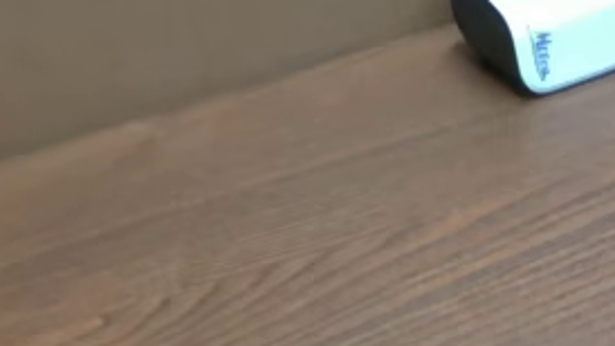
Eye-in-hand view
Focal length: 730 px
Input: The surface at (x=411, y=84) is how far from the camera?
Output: It's 555 millimeters away.
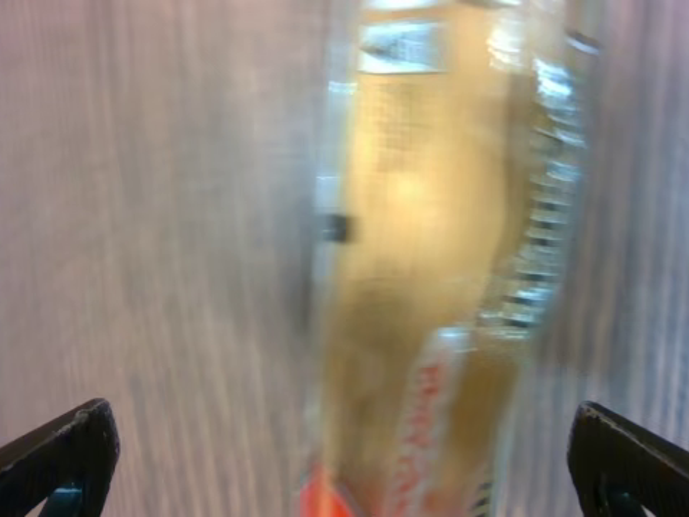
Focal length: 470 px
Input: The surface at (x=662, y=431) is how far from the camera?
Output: It's 154 millimeters away.
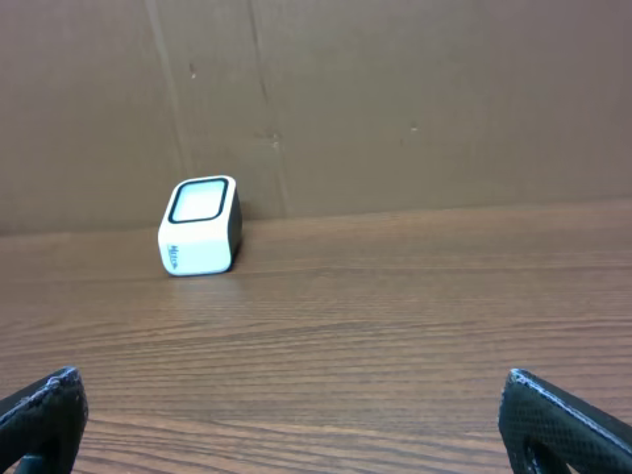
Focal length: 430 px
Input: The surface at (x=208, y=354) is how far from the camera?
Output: It's 392 millimeters away.
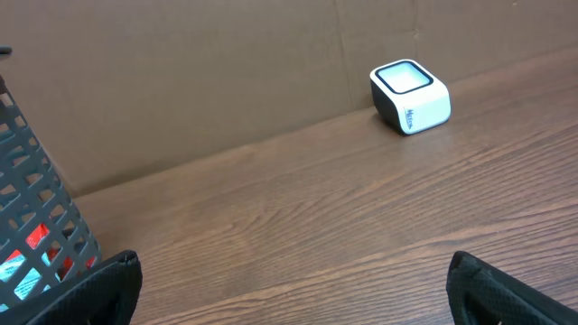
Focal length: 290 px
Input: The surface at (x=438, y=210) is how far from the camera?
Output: It's 325 millimeters away.
